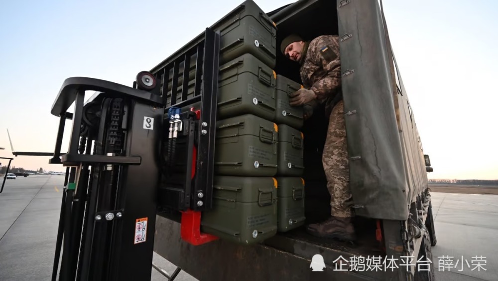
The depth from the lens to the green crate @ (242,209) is 1.50 meters.
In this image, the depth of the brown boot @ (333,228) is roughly 1.72 meters.
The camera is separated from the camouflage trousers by 1.81 meters.
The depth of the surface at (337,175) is 1.79 meters.
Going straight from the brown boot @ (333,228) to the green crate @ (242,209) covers 0.66 meters.
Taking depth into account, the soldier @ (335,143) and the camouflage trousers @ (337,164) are 0.14 meters apart.
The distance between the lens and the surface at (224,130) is 1.72 meters.
